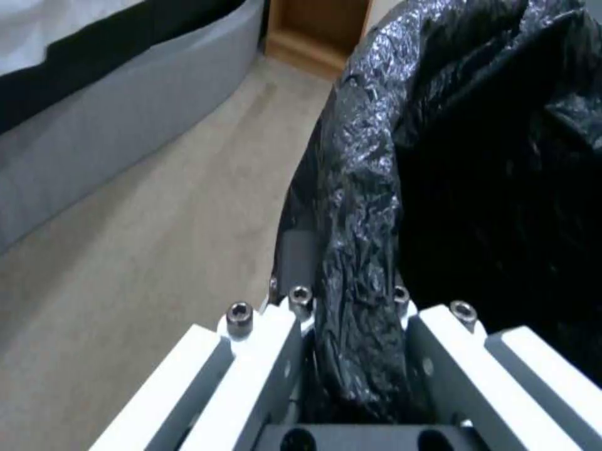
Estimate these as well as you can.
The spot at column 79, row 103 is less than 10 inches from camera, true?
No.

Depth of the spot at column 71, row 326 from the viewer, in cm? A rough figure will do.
49 centimetres.

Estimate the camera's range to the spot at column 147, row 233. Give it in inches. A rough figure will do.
25 inches.

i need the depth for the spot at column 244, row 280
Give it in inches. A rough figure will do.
24 inches.

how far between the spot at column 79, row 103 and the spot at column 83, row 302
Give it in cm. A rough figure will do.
27 centimetres.

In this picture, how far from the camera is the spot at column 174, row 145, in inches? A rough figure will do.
32 inches.

